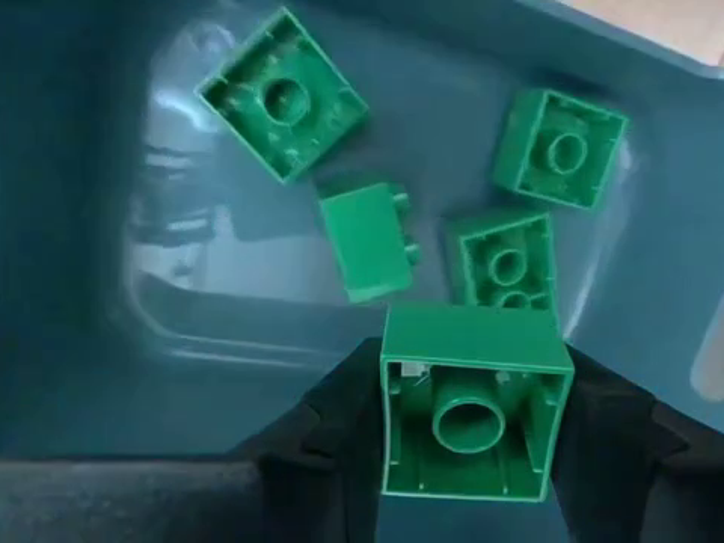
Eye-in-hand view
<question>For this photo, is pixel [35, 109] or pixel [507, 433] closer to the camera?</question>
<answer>The nearer one is pixel [507, 433].</answer>
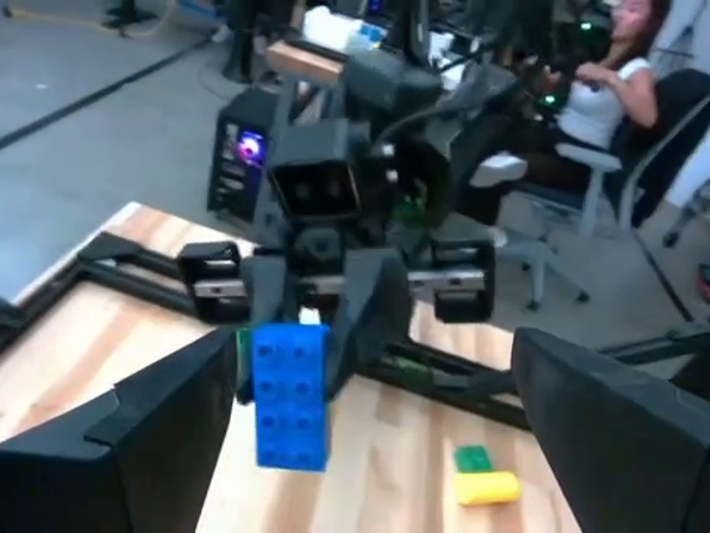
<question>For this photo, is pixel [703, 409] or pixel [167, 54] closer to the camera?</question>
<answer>The nearer one is pixel [703, 409].</answer>
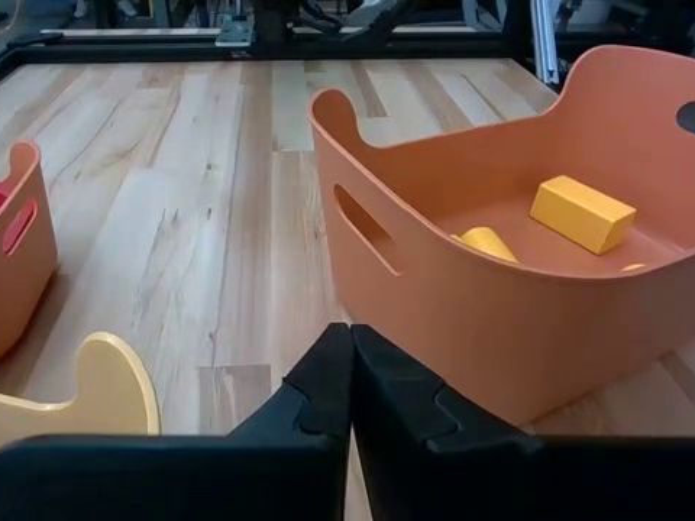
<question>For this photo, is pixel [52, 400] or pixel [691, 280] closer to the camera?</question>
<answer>The nearer one is pixel [691, 280].</answer>
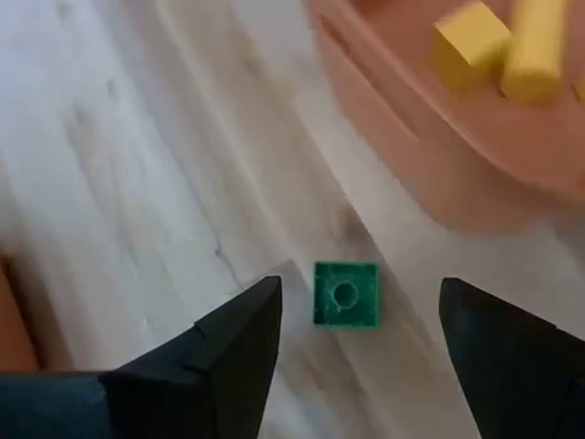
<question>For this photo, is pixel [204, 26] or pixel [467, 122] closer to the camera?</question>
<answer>The nearer one is pixel [467, 122].</answer>
